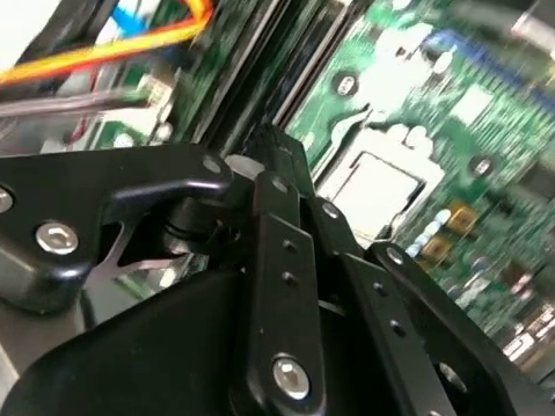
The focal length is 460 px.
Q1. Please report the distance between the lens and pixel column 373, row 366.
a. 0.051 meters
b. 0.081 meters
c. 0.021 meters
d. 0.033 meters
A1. b

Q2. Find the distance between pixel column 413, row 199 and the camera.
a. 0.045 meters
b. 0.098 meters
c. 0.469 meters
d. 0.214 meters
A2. d

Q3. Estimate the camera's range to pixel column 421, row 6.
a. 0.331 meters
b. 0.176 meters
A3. b

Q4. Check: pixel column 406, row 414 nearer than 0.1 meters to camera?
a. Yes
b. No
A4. a

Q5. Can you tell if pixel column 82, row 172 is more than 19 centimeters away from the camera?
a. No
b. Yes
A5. a

